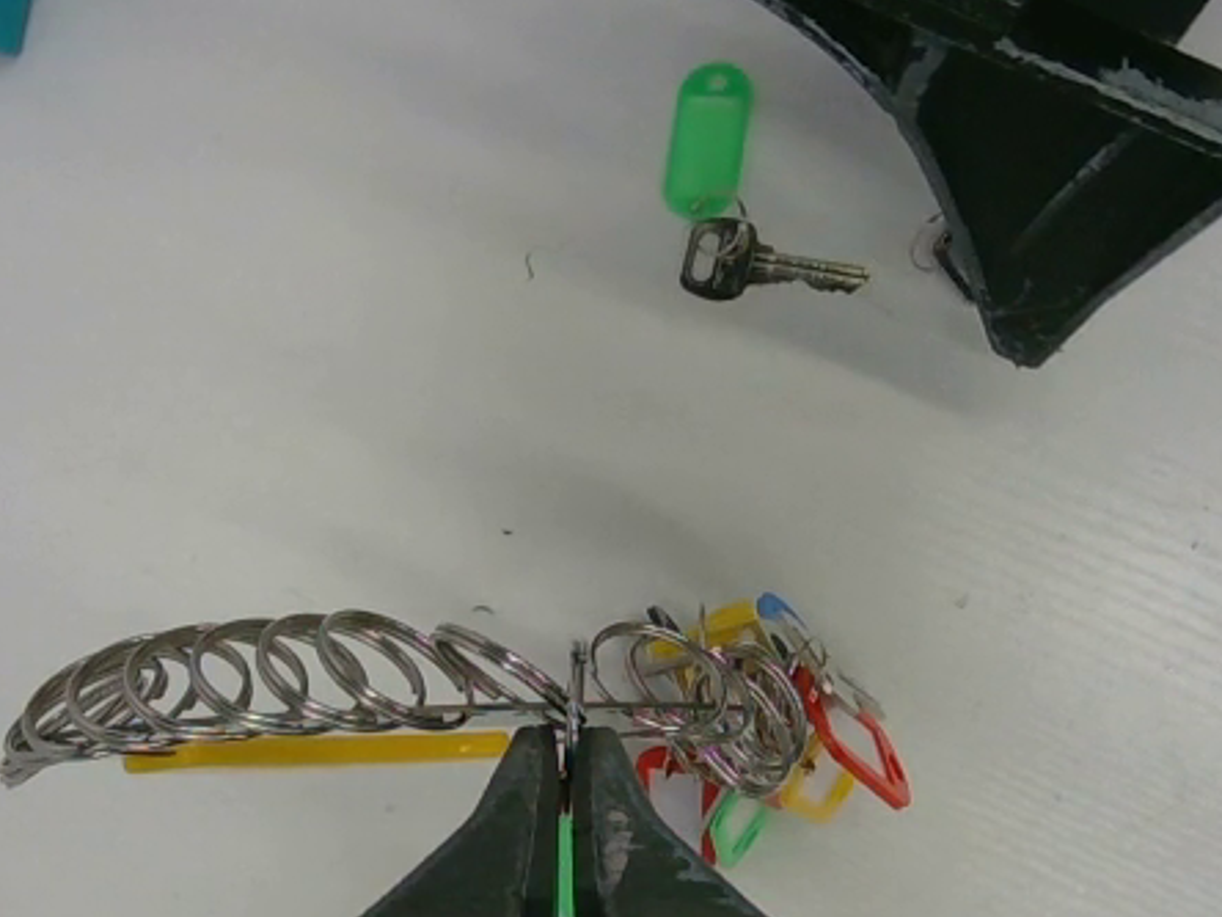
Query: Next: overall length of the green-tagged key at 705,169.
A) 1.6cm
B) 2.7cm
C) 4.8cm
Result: C
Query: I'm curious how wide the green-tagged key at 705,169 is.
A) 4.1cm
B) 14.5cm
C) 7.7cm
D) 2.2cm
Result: D
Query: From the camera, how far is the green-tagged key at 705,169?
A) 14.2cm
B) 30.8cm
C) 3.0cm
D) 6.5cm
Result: B
